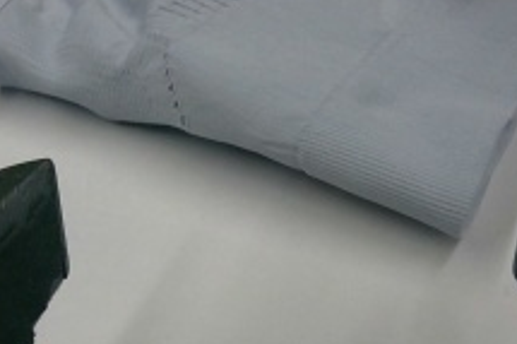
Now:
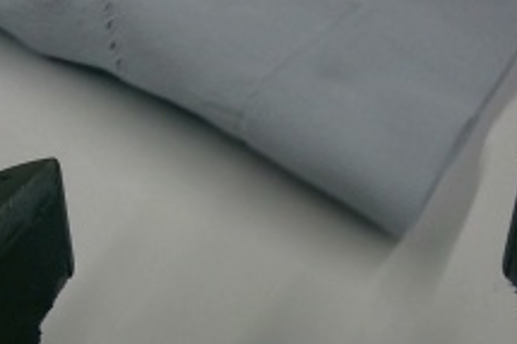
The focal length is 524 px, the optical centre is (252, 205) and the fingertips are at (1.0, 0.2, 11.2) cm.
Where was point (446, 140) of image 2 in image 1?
[487, 143]
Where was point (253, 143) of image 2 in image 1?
[310, 171]
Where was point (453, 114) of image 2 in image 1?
[491, 118]
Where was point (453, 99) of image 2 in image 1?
[489, 105]
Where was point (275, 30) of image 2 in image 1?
[316, 68]
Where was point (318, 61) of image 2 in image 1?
[359, 89]
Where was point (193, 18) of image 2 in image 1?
[242, 69]
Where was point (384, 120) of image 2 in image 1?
[426, 133]
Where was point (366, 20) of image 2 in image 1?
[398, 45]
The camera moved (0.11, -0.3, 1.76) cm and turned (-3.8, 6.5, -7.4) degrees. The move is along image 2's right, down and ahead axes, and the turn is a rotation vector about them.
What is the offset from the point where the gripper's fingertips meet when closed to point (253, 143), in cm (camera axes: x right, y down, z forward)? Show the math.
Same point in image 1: (310, 171)
Lens distortion: small
With the camera's turn undone = (310, 171) rotated by (3.8, -6.5, 7.4) degrees = (257, 140)
Parallax in x = 257 - 253 = 4 px, too small to triangulate
Estimated depth ≈ 15.8 cm
Right of the camera = (x - centre x) · depth / focal length = (253 - 252) · 15.8 / 524 = 0.0 cm
Down from the camera = (y - centre y) · depth / focal length = (143 - 205) · 15.8 / 524 = -1.9 cm
Offset = (right, down, depth) - fingertips = (0.0, -1.9, 15.8) - (1.0, 0.2, 11.2) = (-1.0, -2.1, 4.6) cm
Between the fingers? no
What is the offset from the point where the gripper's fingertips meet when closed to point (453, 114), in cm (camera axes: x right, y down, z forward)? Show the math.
Same point in image 1: (491, 118)
Lens distortion: small
With the camera's turn undone = (491, 118) rotated by (3.8, -6.5, 7.4) degrees = (436, 114)
Parallax in x = 436 - 453 = -17 px
Pixels from centre = 436 - 252 = 184 px
Depth = (focal length · move right - pixels from centre · move ahead) / parallax = (524 · 0.11 - 184 · 1.76) / (-17) = (57.64 - 323.84) / (-17) = -266.2 / (-17) = 15.7 cm
Right of the camera = (x - centre x) · depth / focal length = (453 - 252) · 15.7 / 524 = 6.0 cm
Down from the camera = (y - centre y) · depth / focal length = (114 - 205) · 15.7 / 524 = -2.7 cm
Offset = (right, down, depth) - fingertips = (6.0, -2.7, 15.7) - (1.0, 0.2, 11.2) = (5.0, -2.9, 4.5) cm
Between the fingers? no
